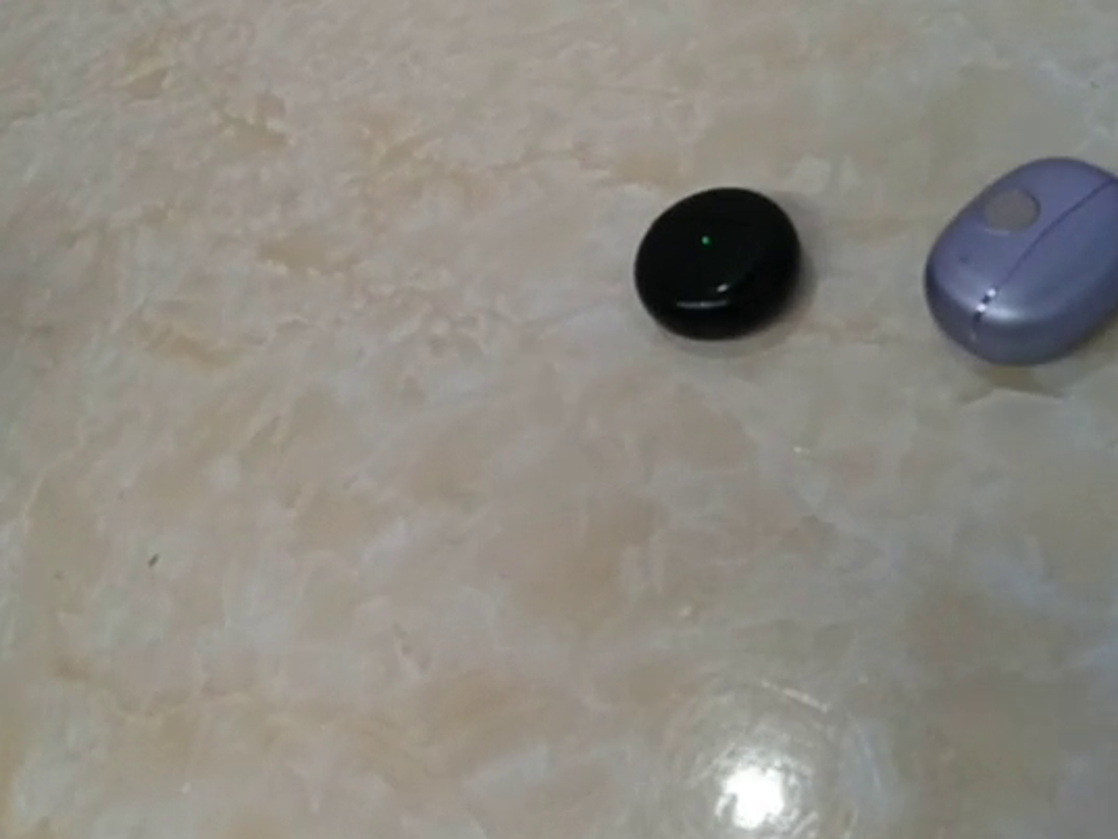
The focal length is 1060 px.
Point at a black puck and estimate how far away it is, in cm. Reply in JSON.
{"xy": [719, 257], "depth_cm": 29.8}
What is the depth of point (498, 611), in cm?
28.6
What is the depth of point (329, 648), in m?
0.302
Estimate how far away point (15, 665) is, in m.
0.352
